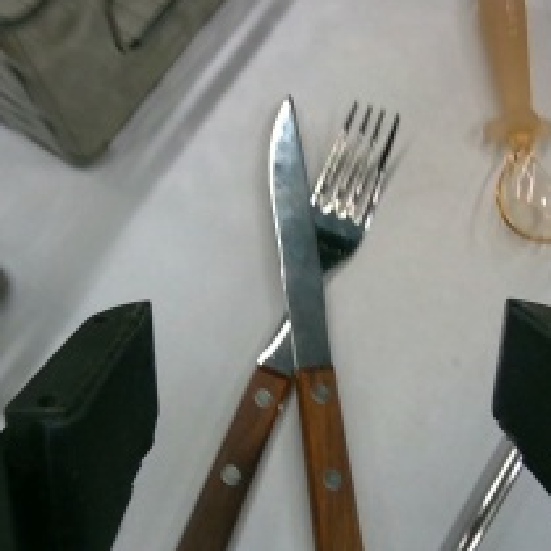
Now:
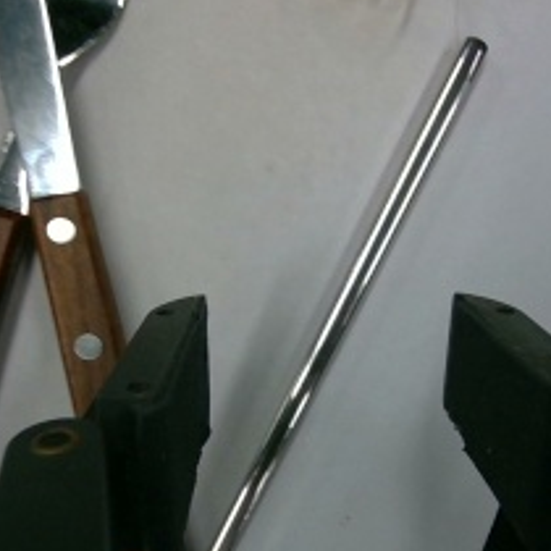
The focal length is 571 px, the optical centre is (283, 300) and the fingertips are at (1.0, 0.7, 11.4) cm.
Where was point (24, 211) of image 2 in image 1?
[295, 375]
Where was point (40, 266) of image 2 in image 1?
[298, 420]
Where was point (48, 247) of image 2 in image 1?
[309, 403]
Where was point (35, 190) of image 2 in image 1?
[303, 362]
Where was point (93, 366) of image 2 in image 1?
[333, 495]
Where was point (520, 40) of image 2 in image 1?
out of view
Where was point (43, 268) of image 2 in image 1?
[302, 420]
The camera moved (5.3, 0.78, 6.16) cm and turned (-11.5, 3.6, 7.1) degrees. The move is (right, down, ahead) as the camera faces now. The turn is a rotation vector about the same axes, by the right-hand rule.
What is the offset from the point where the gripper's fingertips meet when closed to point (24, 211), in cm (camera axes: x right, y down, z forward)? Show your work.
Same point in image 1: (295, 375)
Lens distortion: small
Without the rotation = (295, 375) rotated by (11.5, -3.6, -7.1) degrees = (261, 260)
Disparity in x = 261 − 24 = 237 px
Pixels from centre = 261 − 283 = -22 px
Depth = (focal length × move right − pixels from centre × move ahead) / disparity = (571 × 5.3 − (-22) × 6.16) / 237 = (3026.3 − (-135.52)) / 237 = 3161.82 / 237 = 13.3 cm
Right of the camera = (x − centre x) × depth / focal length = (24 − 283) × 13.3 / 571 = -6.0 cm
Down from the camera = (y − centre y) × depth / focal length = (211 − 300) × 13.3 / 571 = -2.1 cm
From the fingertips = (right, down, depth) − fingertips = (-6.0, -2.1, 13.3) − (1.0, 0.7, 11.4) = (-7.0, -2.8, 1.9) cm
Between the fingers? no
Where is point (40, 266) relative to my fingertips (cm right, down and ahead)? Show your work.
Same point in image 1: (298, 420)
Lens distortion: small
Without the rotation = (298, 420) rotated by (11.5, -3.6, -7.1) degrees = (270, 303)
Disparity in x = 270 − 40 = 230 px
Pixels from centre = 270 − 283 = -13 px
Depth = (focal length × move right − pixels from centre × move ahead) / disparity = (571 × 5.3 − (-13) × 6.16) / 230 = (3026.3 − (-80.08)) / 230 = 3106.38 / 230 = 13.5 cm
Right of the camera = (x − centre x) × depth / focal length = (40 − 283) × 13.5 / 571 = -5.7 cm
Down from the camera = (y − centre y) × depth / focal length = (266 − 300) × 13.5 / 571 = -0.8 cm
From the fingertips = (right, down, depth) − fingertips = (-5.7, -0.8, 13.5) − (1.0, 0.7, 11.4) = (-6.7, -1.5, 2.1) cm
Between the fingers? no
